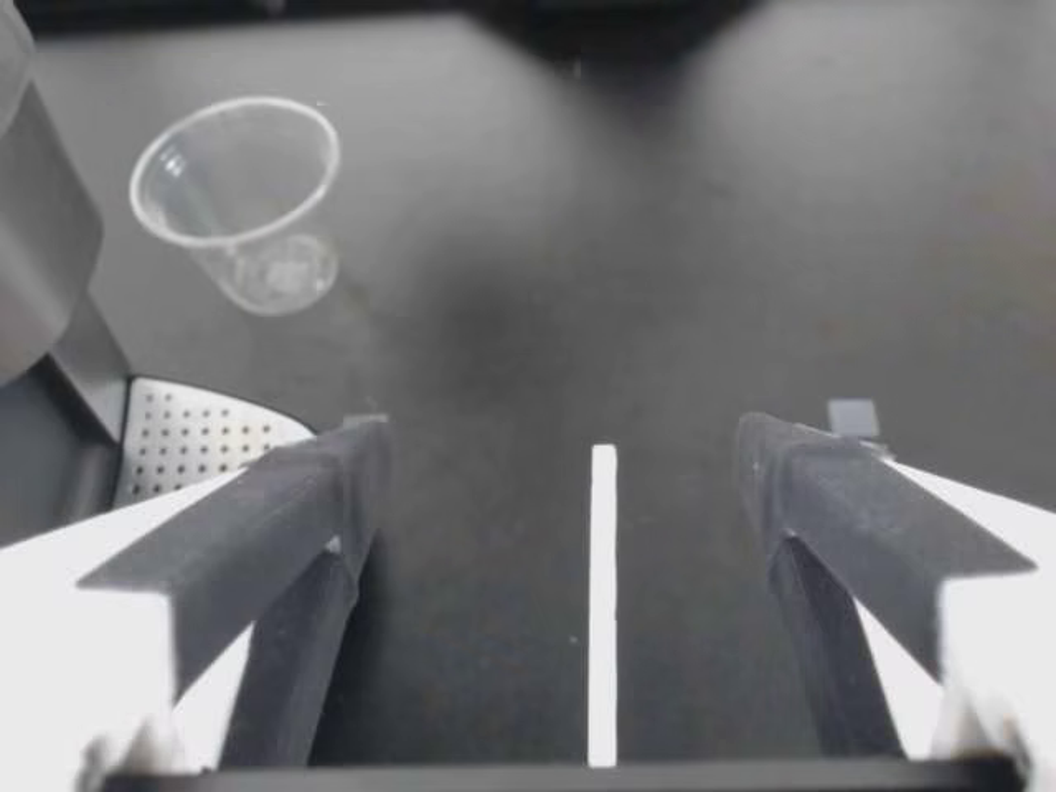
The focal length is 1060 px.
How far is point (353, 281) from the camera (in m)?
0.509
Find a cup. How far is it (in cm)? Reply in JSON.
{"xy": [233, 182], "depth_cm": 50.7}
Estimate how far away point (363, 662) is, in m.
0.399
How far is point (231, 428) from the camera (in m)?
0.433
